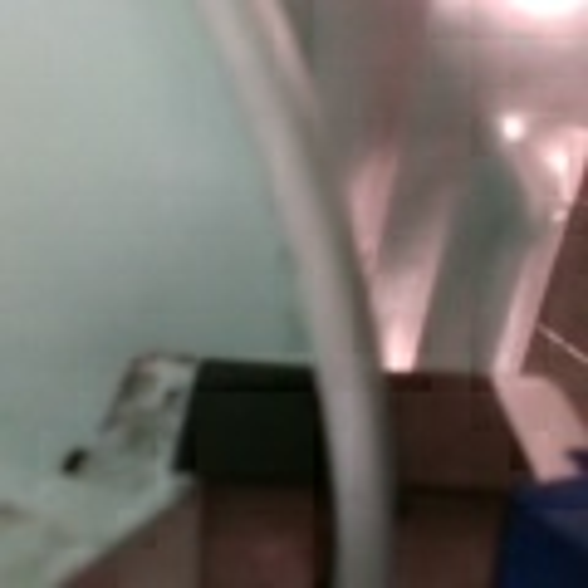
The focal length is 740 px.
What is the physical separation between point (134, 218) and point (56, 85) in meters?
0.02

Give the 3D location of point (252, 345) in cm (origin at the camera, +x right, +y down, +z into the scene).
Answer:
(-1.1, 0.5, 12.1)

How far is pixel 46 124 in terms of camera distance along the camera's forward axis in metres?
0.11

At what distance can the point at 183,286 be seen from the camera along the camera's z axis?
119 mm

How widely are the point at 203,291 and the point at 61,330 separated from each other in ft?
0.08

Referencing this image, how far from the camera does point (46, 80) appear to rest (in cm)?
10.9

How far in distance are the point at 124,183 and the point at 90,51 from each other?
19mm

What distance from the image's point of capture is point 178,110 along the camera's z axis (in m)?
0.11

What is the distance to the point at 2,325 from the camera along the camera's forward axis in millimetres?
123

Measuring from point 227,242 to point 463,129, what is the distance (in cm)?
3.9

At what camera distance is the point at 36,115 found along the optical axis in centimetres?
11.0

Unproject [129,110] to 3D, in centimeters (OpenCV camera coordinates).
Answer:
(-2.8, -3.0, 11.0)

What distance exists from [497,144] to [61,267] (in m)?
0.07

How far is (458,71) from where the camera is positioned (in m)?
0.10

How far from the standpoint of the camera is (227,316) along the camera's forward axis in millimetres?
120

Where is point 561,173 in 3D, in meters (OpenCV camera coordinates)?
(0.034, -0.020, 0.104)

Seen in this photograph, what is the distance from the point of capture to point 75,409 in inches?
5.05
